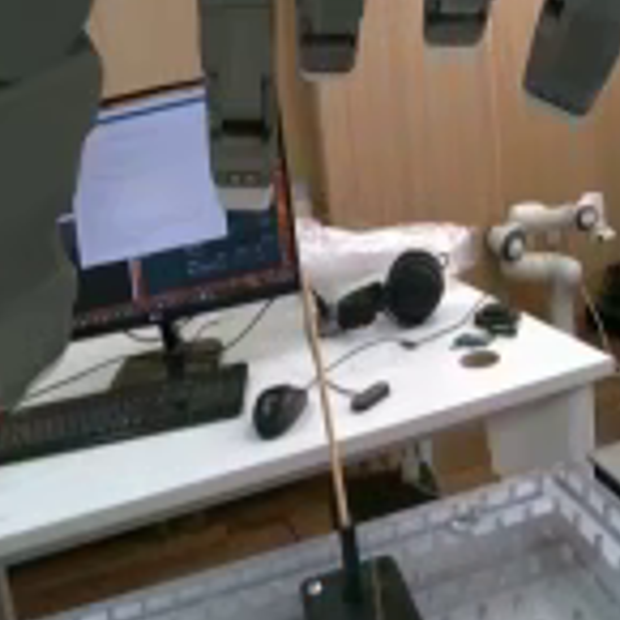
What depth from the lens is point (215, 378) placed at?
0.971m

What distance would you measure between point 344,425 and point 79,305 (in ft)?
1.787

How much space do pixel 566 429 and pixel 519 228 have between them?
6.091 feet

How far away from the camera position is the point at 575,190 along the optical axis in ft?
9.222

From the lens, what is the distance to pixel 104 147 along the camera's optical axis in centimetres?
103.6

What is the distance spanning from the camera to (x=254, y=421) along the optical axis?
80.0 centimetres

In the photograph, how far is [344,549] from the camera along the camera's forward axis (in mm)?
390

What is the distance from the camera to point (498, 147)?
2.675 meters

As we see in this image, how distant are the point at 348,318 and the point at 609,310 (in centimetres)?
231.5

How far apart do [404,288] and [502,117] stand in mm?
1870

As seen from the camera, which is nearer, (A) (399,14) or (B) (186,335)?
(B) (186,335)

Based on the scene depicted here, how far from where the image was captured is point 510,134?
2686 mm

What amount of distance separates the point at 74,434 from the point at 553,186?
2.496m

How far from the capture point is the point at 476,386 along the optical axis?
0.815 metres

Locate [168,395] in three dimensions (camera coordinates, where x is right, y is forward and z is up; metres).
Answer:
(-0.226, 0.944, -0.102)

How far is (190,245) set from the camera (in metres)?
1.048

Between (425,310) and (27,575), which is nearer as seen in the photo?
(425,310)

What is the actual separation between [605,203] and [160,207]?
8.258 ft

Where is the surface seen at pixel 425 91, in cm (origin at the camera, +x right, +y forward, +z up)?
(50.9, 255.1, 72.6)

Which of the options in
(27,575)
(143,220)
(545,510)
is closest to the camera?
(545,510)

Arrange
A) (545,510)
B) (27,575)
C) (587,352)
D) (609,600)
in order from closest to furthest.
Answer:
(609,600), (545,510), (587,352), (27,575)

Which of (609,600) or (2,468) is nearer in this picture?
(609,600)

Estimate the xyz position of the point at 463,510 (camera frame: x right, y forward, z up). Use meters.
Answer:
(0.120, 0.466, -0.117)
